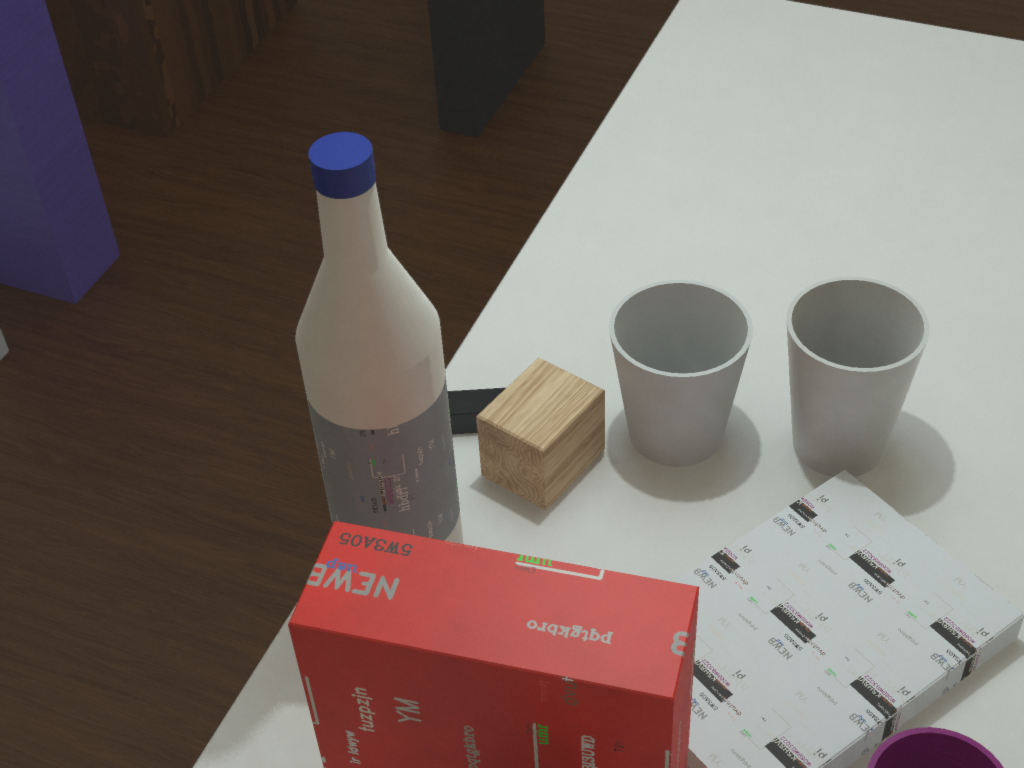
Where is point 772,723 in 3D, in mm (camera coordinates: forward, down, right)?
(804, 180, 138)

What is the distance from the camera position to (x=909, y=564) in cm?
87.5

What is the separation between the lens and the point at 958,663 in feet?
2.712

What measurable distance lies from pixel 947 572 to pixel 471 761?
329 millimetres

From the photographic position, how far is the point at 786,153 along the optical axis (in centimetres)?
119.5

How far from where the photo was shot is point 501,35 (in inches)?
102.62

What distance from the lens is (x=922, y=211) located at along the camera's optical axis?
3.728 ft

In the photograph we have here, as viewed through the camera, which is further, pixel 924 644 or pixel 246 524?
pixel 246 524

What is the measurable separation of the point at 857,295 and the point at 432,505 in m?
0.296

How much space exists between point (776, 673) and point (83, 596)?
1.330m

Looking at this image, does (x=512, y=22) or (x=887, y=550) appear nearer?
(x=887, y=550)

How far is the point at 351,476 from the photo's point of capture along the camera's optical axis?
825 millimetres

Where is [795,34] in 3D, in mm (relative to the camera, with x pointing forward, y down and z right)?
(1315, -303, 246)

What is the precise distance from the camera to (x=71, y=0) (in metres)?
2.526

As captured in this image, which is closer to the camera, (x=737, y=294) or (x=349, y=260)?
(x=349, y=260)

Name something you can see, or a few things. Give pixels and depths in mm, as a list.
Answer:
- cup (679,343): 978 mm
- bottle (374,363): 766 mm

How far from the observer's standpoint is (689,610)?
2.110 ft

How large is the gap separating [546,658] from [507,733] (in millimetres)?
55
